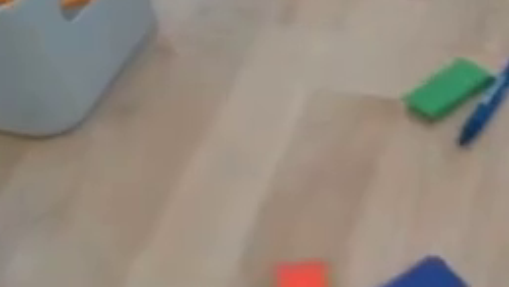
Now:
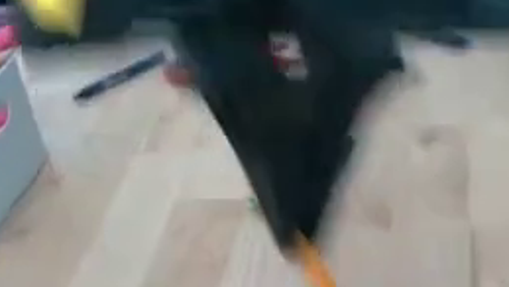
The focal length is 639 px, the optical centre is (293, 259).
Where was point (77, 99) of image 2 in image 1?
out of view
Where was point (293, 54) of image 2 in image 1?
moved
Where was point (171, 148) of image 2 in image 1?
[306, 25]
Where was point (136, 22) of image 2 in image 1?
moved
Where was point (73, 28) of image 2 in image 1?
moved
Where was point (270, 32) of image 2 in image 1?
moved
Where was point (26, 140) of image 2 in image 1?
out of view
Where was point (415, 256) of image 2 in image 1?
out of view
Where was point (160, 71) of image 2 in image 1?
out of view
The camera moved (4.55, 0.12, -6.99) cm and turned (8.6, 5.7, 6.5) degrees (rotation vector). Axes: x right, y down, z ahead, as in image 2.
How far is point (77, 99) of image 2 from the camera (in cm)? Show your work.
Match in image 1: out of view, so can't triangulate
Depth by eye ≈ 53.2 cm
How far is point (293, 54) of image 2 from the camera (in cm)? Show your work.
Match in image 1: it moved, so can't triangulate
Depth by eye ≈ 19.6 cm
